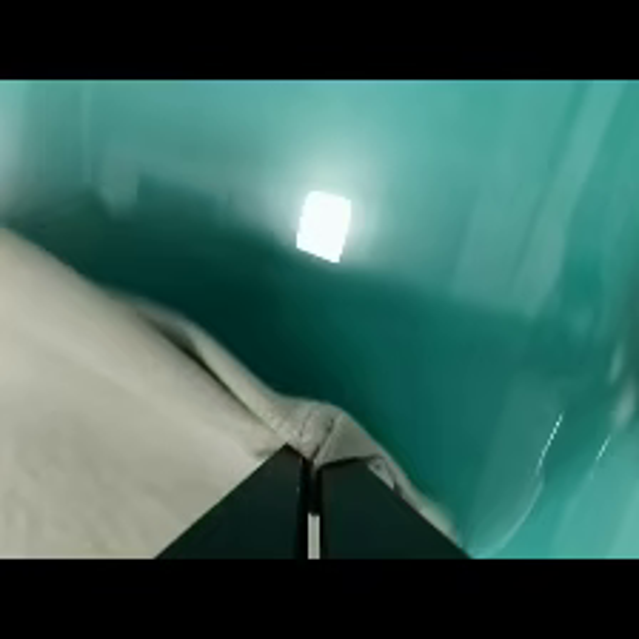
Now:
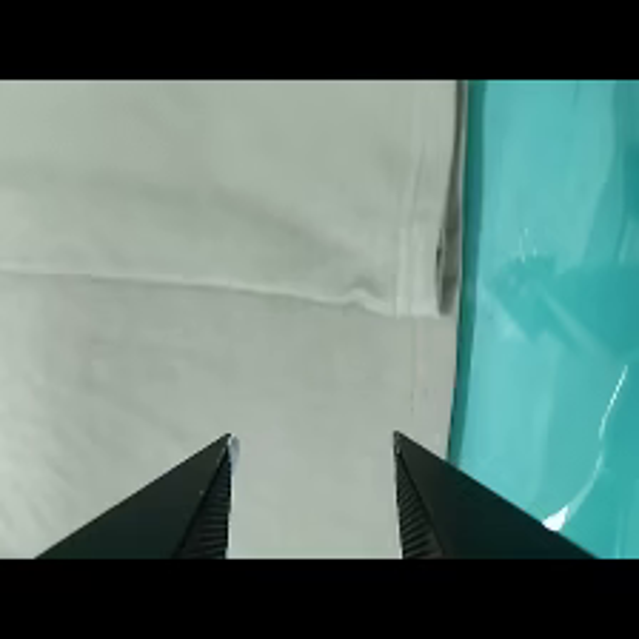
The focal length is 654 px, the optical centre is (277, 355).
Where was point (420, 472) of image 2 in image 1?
on the gripper
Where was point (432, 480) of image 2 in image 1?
on the gripper
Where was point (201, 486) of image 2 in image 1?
on the gripper
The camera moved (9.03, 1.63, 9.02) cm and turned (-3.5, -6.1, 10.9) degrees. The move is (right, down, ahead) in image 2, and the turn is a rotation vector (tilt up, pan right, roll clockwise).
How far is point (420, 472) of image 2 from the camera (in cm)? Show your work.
In image 1: it moves with the camera, so can't triangulate
Estimated depth ≈ 13.8 cm
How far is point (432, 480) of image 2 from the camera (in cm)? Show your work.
In image 1: it moves with the camera, so can't triangulate
Estimated depth ≈ 13.2 cm
